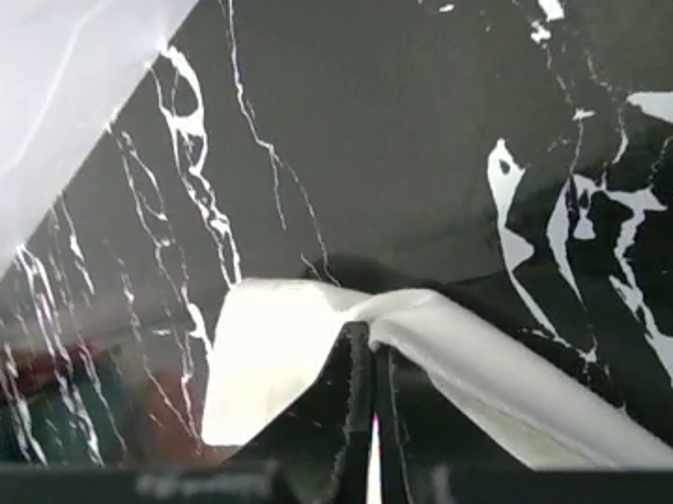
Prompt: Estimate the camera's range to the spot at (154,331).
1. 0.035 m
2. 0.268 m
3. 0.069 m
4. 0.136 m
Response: 2

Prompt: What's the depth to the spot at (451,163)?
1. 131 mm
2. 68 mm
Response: 1

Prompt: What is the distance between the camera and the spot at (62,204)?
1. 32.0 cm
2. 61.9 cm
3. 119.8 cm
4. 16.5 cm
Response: 1

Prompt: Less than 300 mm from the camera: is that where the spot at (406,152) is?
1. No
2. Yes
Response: 2

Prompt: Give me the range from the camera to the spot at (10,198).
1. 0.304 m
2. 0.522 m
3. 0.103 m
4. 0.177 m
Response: 1

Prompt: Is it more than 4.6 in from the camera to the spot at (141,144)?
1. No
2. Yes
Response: 2

